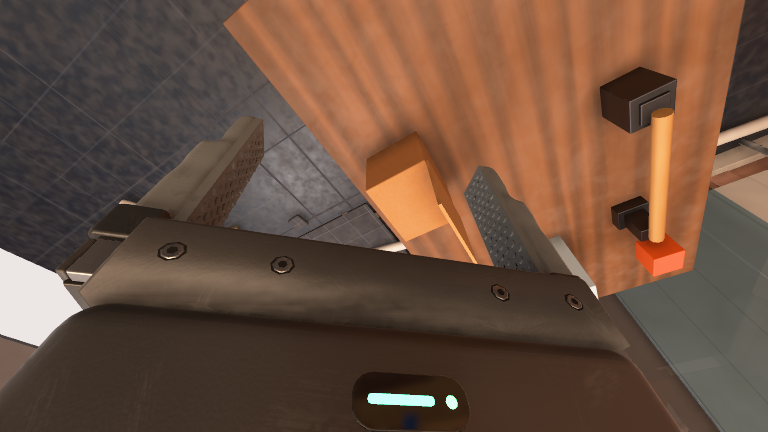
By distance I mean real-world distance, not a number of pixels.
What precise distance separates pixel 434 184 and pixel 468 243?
0.11 meters

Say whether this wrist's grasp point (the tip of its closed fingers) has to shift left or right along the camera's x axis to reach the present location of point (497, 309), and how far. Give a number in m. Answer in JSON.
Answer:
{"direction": "right", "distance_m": 0.031}

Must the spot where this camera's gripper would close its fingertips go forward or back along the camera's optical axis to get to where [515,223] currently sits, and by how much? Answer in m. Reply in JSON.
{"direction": "back", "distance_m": 0.032}

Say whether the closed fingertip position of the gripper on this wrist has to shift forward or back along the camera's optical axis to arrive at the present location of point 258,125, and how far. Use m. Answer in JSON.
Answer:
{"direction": "back", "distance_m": 0.022}

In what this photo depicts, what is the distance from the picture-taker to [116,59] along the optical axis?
3.564 feet

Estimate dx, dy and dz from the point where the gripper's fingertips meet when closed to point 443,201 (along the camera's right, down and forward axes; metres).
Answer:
(0.078, 0.012, 0.197)

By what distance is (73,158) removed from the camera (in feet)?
4.41

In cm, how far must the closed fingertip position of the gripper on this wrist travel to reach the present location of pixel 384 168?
29.6

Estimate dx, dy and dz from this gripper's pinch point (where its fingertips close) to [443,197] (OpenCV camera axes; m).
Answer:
(0.082, 0.006, 0.216)

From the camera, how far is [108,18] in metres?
1.00

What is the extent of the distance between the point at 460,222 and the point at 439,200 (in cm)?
11.7

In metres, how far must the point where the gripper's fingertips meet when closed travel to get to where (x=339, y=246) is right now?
0.09

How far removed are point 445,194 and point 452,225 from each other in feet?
0.25

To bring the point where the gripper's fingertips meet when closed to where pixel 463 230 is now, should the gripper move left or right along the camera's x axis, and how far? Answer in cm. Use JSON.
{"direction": "right", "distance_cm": 12.2}

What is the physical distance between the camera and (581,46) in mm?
400

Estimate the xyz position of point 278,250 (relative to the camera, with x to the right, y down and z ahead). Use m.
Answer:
(-0.023, 0.007, 0.061)

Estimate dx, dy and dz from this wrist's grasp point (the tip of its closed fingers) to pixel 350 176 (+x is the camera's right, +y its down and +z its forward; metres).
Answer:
(-0.057, -0.044, 0.376)

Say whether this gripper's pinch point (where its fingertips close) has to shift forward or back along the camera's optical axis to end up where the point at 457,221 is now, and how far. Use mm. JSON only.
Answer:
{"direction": "forward", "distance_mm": 243}

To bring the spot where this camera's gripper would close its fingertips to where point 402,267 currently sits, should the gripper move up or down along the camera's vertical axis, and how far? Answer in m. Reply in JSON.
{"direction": "down", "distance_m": 0.042}

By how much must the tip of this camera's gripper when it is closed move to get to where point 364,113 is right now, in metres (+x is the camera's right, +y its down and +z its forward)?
(-0.026, -0.134, 0.301)
